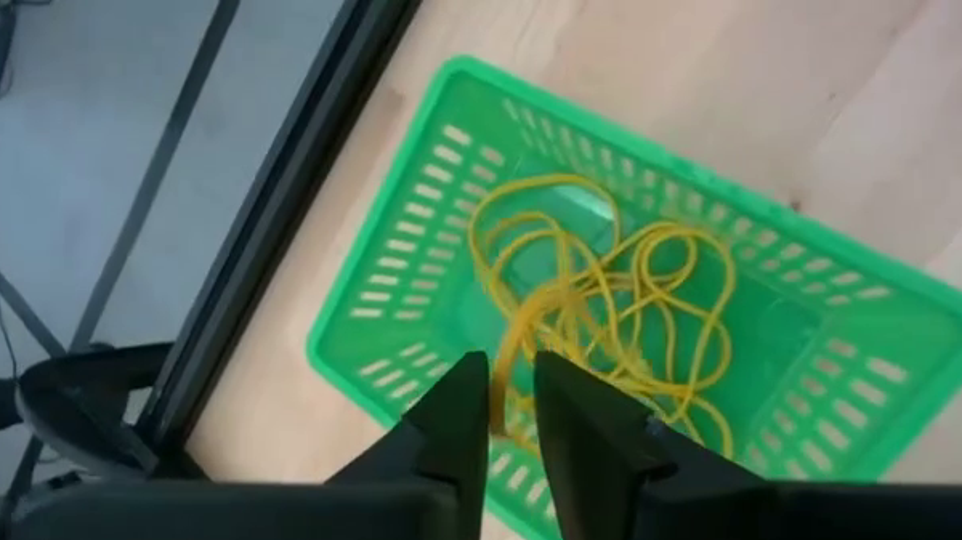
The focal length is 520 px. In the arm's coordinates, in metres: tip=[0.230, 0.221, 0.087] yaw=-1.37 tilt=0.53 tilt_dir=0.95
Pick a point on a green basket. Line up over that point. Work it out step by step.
Green basket: pixel (847, 326)
Going straight down, the gripper lands at: (583, 350)
Offset right in the picture ≈ 0.080 m
Offset up in the picture ≈ 0.010 m
Picture right, in the arm's axes = (cos(yaw), sin(yaw)) = (cos(-1.37), sin(-1.37)) = (0.199, -0.980)
Picture up, in the arm's axes = (-sin(yaw), cos(yaw)) = (0.980, 0.199)
Move = offset right · picture right + offset up · picture up = 0.080 · (0.199, -0.980) + 0.010 · (0.980, 0.199) = (0.026, -0.076) m
Target = tip + move = (0.230, 0.221) + (0.026, -0.076) = (0.256, 0.145) m
Length of the move = √(0.026² + (-0.076)²) = 0.080 m
Lined up already (within 0.02 m)? 0.080 ≥ 0.02, so no
